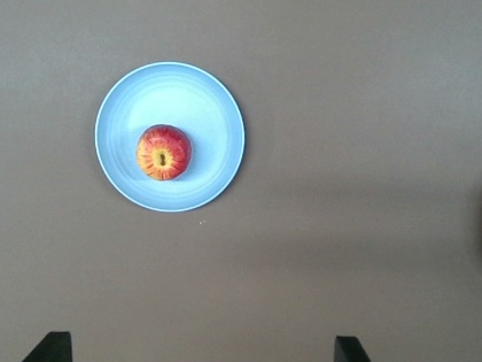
Could the robot's hand more easily wrap fully around the blue plate located at (x=173, y=93) than around the apple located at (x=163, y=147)?
Answer:
No.
If the left arm grips the apple across its width and the right arm grips the blue plate located at (x=173, y=93) the same way, which arm's gripper is open wider, left arm or right arm?
Answer:
Right arm.
If you cut the photo in half but wanted to keep the apple, which half would you throw away, left or right?
Answer:
Right.
